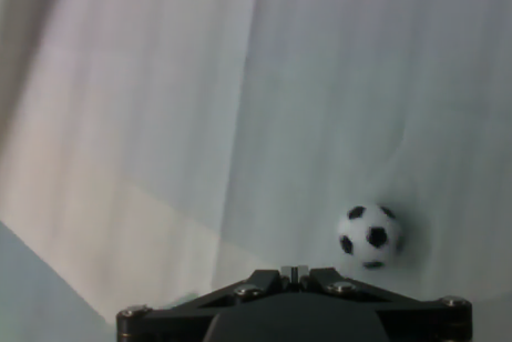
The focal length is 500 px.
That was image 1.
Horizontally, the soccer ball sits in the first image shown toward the right.
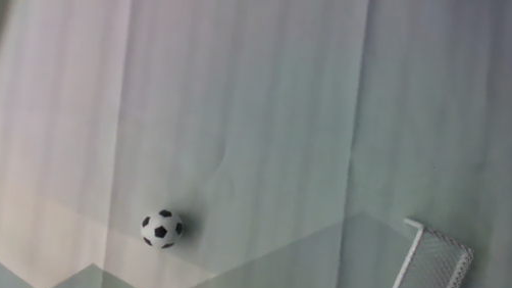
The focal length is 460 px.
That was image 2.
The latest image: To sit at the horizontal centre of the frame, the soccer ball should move right.
